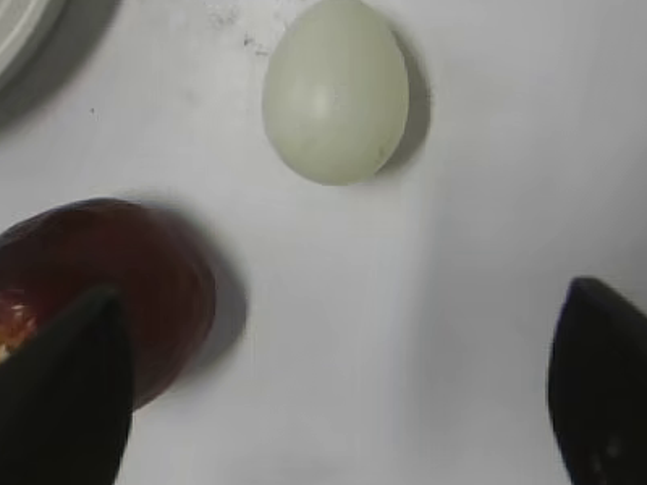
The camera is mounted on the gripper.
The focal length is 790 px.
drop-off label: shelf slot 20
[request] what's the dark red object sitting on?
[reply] It's sitting on a white surface.
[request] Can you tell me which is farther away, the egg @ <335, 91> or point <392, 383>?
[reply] point <392, 383>
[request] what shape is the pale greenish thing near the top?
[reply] It's oval, like an egg.
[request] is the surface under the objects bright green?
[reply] No, the surface is white or light grey.
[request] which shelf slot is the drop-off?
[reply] The drop-off is shelf slot 20.
